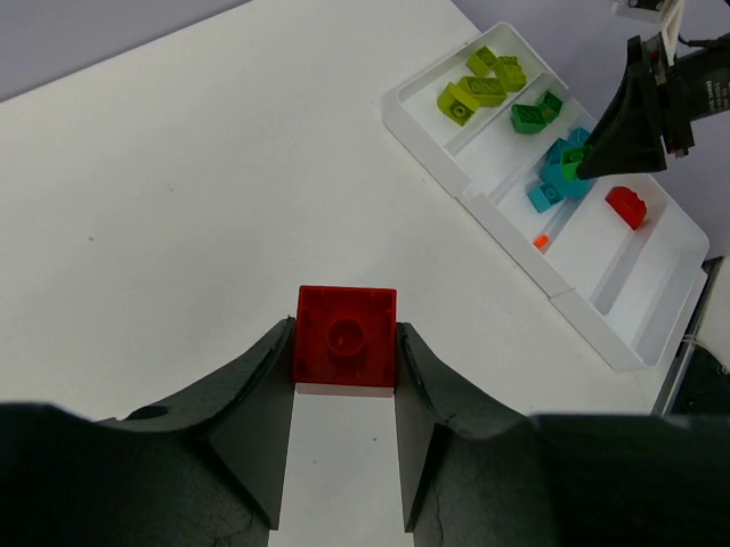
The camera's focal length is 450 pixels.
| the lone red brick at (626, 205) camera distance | 62.6 cm |
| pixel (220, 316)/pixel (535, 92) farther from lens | Pixel (535, 92) |
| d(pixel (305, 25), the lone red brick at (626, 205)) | 49.8 cm |
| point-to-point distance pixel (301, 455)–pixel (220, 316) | 14.0 cm |
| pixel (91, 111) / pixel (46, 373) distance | 24.2 cm |
